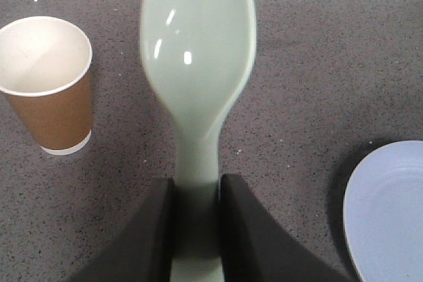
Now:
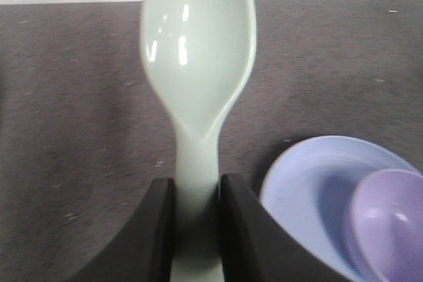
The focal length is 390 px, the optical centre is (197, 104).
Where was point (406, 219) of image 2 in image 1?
out of view
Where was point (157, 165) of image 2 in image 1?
[237, 152]
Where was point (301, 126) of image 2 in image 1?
[386, 128]
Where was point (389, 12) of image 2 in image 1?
out of view
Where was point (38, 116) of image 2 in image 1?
[129, 96]
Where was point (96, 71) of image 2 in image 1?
hidden
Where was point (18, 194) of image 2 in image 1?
[109, 165]
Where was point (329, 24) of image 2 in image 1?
[420, 27]
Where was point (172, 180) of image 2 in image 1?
on the gripper
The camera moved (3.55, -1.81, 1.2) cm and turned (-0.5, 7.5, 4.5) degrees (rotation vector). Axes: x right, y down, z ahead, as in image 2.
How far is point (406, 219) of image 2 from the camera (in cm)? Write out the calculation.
Match in image 1: out of view, so can't triangulate
Depth by eye ≈ 43.4 cm
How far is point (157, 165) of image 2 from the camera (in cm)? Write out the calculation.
Match in image 1: (237, 152)
Lens distortion: small
Without the rotation = (237, 152) rotated by (0.5, -7.5, -4.5) degrees = (189, 147)
Shift in x = 189 − 157 = 32 px
Pixels from centre = 189 − 197 = -8 px
Depth = (focal length × move right − pixels from centre × move ahead) / shift = (390 × 3.55 − (-8) × 1.2) / 32 = (1384.5 − (-9.6)) / 32 = 1394.1 / 32 = 43.6 cm
